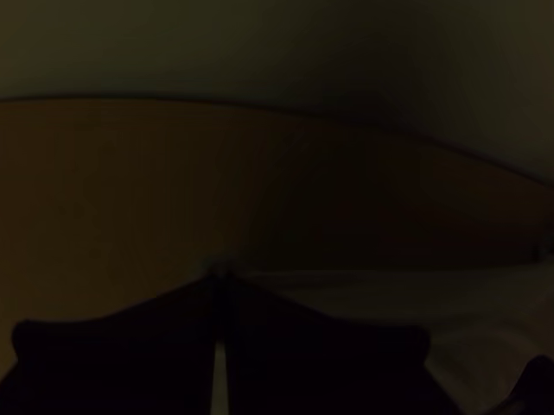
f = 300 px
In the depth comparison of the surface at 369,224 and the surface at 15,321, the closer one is the surface at 15,321.
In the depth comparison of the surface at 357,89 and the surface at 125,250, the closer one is the surface at 125,250.
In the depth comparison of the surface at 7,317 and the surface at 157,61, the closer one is the surface at 7,317.
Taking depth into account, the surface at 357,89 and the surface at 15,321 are 35.6 centimeters apart.
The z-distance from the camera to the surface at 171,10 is 17.7 centimeters.
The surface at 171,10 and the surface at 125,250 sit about 18.2 centimeters from each other.
